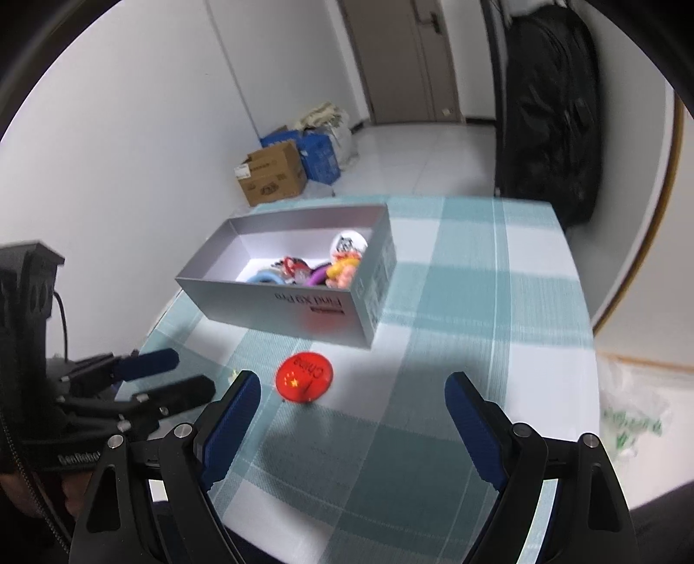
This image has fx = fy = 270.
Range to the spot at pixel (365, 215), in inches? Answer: 8.4 in.
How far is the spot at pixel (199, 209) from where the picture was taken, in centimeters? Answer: 94.7 cm.
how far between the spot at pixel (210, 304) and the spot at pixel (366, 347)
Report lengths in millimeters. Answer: 148 mm.
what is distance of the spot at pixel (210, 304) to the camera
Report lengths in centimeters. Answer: 22.1 cm.
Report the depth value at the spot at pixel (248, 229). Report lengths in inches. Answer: 10.6 in.
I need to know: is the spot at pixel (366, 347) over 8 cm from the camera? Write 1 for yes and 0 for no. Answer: 1
